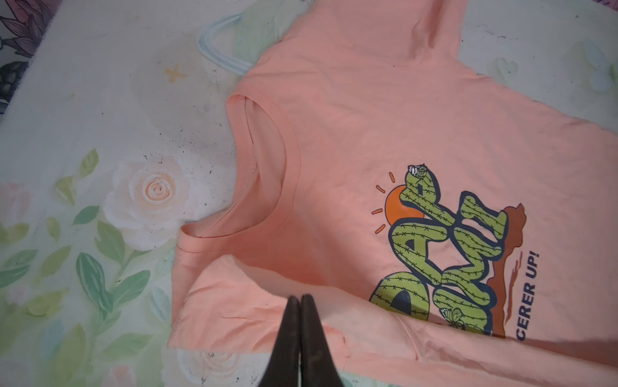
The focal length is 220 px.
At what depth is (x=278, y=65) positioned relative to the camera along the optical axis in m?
0.280

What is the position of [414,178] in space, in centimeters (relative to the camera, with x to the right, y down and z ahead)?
(14.6, -1.0, 27.8)

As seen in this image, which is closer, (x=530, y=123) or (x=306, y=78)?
(x=306, y=78)

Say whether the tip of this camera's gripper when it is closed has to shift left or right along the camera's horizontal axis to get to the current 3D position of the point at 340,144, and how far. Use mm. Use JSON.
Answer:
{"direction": "right", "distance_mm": 50}

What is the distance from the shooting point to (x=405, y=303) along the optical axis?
0.844ft

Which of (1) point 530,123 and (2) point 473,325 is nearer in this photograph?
(2) point 473,325

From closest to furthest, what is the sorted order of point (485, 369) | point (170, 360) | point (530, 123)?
point (170, 360) < point (485, 369) < point (530, 123)

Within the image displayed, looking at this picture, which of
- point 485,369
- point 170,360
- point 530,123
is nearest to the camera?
point 170,360

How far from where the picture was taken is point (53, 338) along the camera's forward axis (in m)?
0.217

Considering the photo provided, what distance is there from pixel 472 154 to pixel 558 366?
249mm

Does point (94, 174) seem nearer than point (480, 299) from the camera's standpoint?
Yes

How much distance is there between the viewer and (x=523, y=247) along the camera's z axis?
28.2 centimetres

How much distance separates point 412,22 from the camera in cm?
31.1

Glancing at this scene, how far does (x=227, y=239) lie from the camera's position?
0.235 m

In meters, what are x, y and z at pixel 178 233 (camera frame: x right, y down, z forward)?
(-0.136, 0.049, 0.242)

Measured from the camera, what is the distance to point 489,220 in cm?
28.2

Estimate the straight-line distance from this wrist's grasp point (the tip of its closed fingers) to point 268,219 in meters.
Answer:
0.162

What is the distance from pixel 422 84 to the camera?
300 mm

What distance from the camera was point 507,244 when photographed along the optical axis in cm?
28.0

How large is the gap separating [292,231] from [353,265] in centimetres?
8.1

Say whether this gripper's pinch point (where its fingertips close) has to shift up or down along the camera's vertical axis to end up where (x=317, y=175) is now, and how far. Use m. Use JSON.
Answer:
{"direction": "up", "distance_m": 0.064}

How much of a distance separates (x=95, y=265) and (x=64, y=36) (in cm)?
25.5

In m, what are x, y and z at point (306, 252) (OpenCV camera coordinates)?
(0.007, 0.072, 0.254)

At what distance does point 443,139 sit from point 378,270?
184mm

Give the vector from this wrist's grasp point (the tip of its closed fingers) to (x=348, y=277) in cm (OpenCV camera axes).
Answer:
(5.6, 4.9, 16.1)

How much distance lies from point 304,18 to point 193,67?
0.518 ft

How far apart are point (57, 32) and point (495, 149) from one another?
57.3 cm
